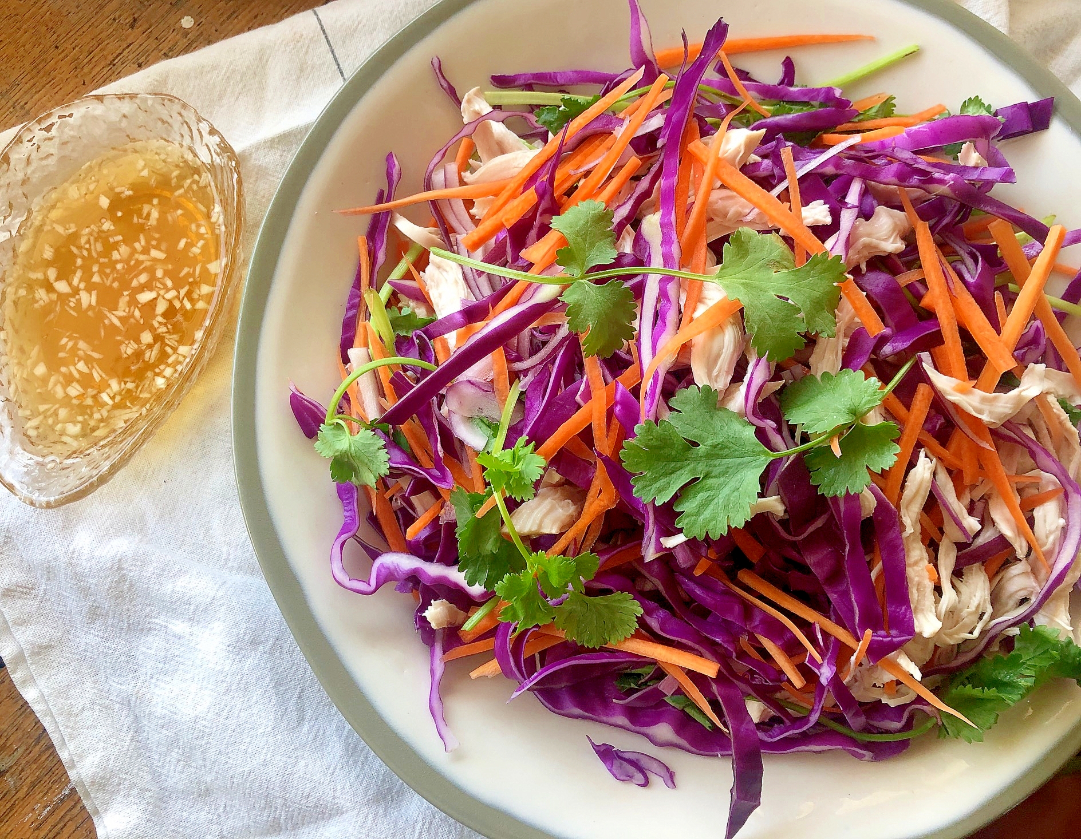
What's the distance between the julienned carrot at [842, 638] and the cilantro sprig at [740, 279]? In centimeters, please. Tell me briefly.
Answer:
Best guess: 10.1 centimeters.
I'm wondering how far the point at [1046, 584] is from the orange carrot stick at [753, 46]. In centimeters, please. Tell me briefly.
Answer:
It comes to 17.9 centimeters.
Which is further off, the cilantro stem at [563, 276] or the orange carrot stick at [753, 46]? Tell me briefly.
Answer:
Looks like the orange carrot stick.
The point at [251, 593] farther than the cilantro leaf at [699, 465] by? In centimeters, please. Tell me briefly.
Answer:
Just about 10.5 centimeters.
